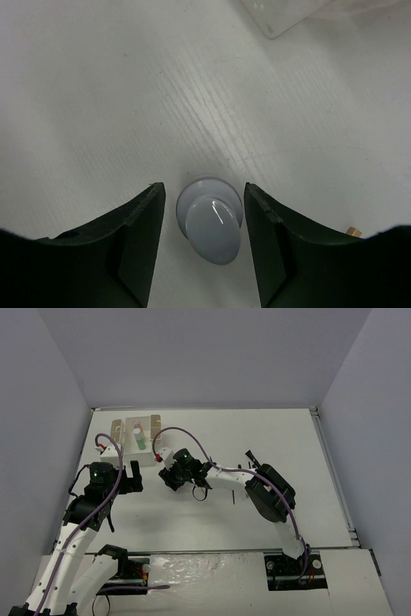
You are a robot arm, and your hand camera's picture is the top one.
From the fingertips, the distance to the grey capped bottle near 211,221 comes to 2.6 cm.
